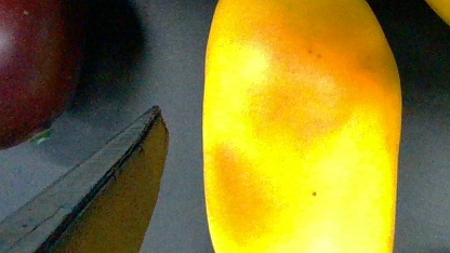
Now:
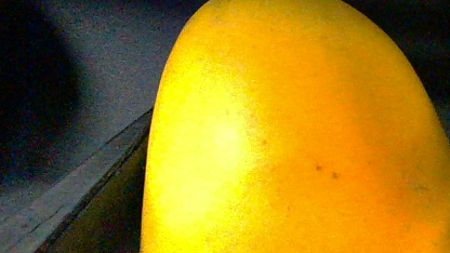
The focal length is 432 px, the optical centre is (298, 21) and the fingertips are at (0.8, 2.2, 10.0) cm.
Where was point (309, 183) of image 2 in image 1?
[304, 59]
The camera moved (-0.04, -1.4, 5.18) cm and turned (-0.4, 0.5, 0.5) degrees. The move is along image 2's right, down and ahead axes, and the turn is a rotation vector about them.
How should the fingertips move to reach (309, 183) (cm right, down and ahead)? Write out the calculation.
Match in image 1: (304, 59)
Lens distortion: small
Corrected for the turn = (304, 59) rotated by (0.4, -0.5, -0.5) degrees = (301, 56)
Shift in y = 56 - 183 = -127 px
Pixels from centre = 56 - 21 = 35 px
Depth = (focal length * move down - pixels from centre * move ahead) / shift = (432 * (-1.4) - 35 * 5.18) / (-127) = (-604.8 - 181.3) / (-127) = -786.1 / (-127) = 6.2 cm
Right of the camera = (x - centre x) * depth / focal length = (309 - 298) * 6.2 / 432 = 0.2 cm
Down from the camera = (y - centre y) * depth / focal length = (183 - 21) * 6.2 / 432 = 2.3 cm
From the fingertips = (right, down, depth) - fingertips = (0.2, 2.3, 6.2) - (0.8, 2.2, 10.0) = (-0.6, 0.1, -3.8) cm
Between the fingers? no
